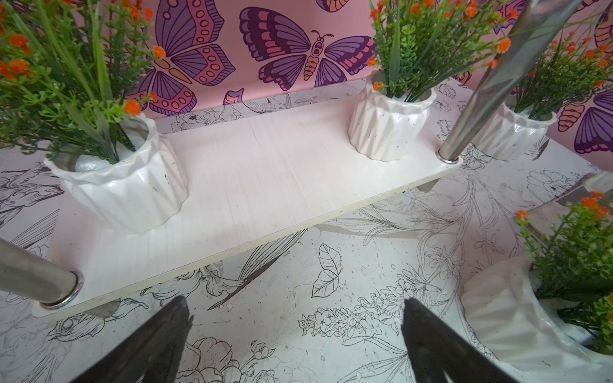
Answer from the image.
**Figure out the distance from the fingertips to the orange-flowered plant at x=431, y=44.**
24.3 centimeters from the fingertips.

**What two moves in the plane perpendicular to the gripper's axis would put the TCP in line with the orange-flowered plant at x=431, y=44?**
Go 12.8 centimeters to the right and 10.9 centimeters up.

